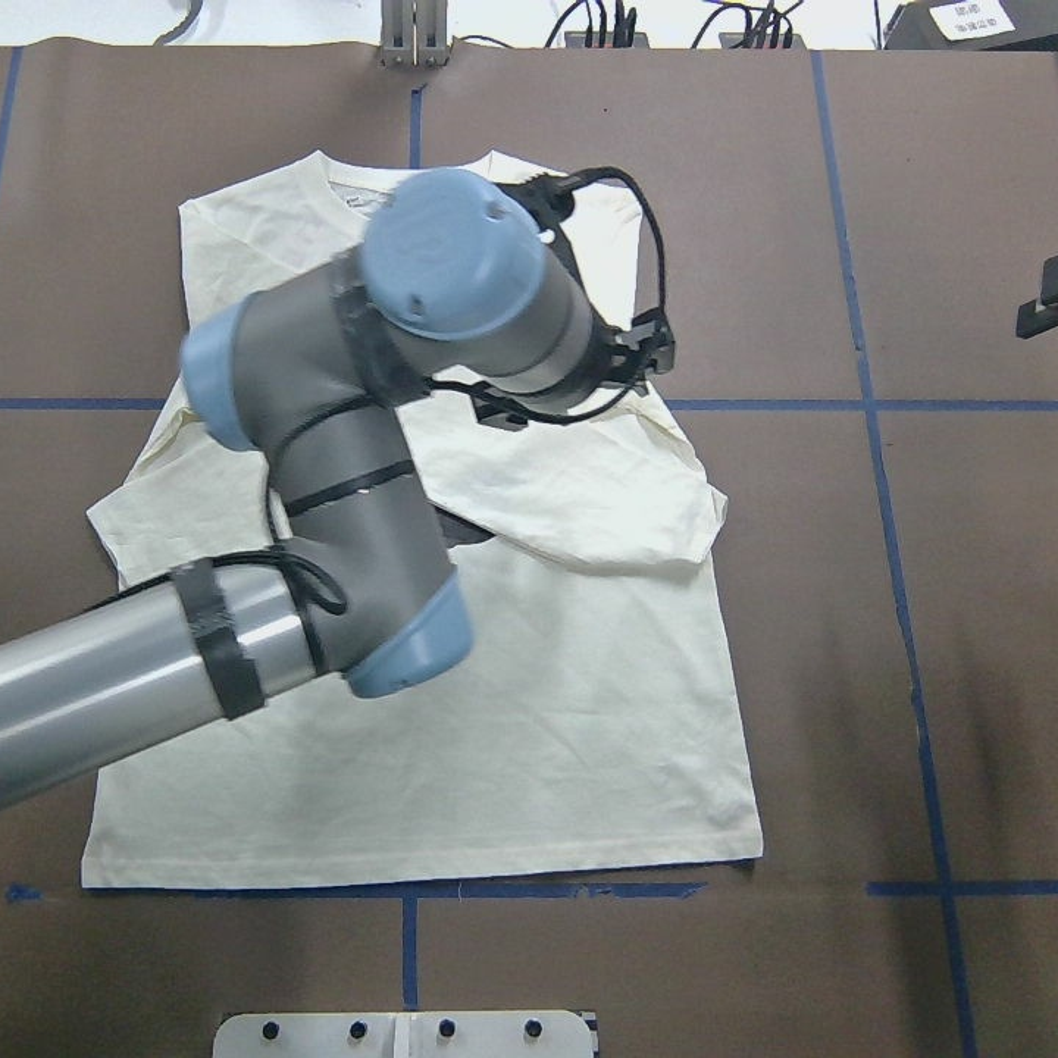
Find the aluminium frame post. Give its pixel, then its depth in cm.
(415, 34), 99.1 cm
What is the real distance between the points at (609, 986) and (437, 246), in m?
0.547
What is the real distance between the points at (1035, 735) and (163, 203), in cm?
88.1
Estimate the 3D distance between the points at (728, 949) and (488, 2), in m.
1.042
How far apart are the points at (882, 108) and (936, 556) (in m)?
0.473
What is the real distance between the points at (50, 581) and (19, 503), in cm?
7.7
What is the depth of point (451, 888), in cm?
76.0
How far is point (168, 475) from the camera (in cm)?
86.6
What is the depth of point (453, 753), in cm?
79.1
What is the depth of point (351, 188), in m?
0.973
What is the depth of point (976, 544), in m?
0.857
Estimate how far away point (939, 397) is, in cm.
90.2
